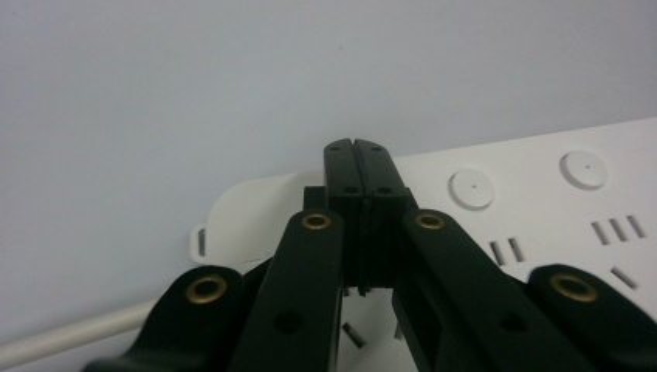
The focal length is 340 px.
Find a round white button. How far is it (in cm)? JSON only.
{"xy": [471, 183], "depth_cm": 11.7}
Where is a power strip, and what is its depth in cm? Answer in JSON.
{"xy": [549, 197], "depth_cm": 11.6}
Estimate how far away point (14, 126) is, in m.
0.164
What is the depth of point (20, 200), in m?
0.146
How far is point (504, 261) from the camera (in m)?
0.106
